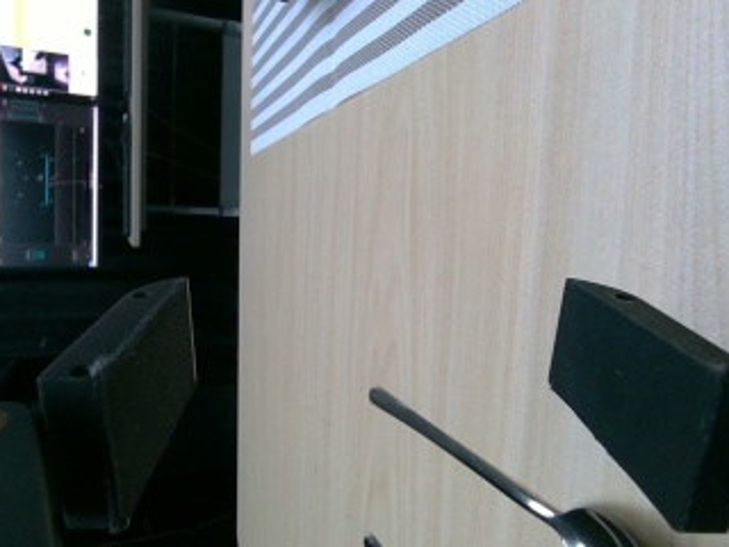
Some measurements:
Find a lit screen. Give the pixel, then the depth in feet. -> (44, 137), 5.8 feet
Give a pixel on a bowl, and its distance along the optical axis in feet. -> I can't tell, because I don't see any bowl.
